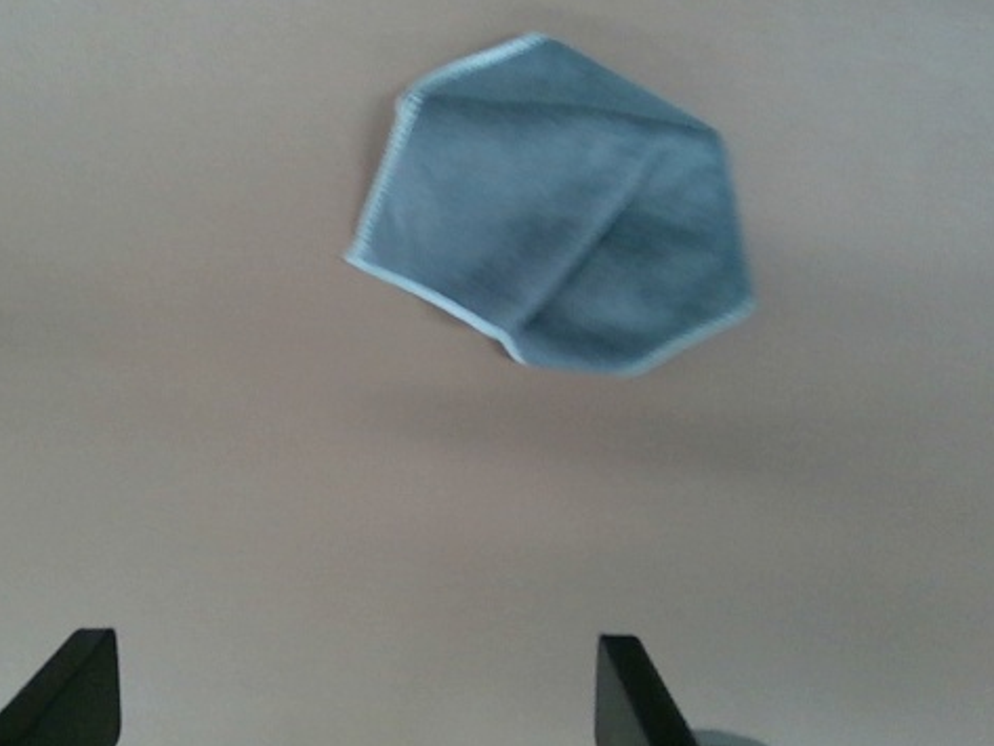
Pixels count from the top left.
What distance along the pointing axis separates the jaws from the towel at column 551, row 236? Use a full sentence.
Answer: In the gripper's forward direction, the gap from the tips to the towel at column 551, row 236 measures 274 mm.
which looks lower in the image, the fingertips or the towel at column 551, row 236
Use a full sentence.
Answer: In the image, the fingertips appear lower than the towel at column 551, row 236.
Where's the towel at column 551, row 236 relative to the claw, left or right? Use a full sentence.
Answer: The towel at column 551, row 236 is positioned to the gripper's right.
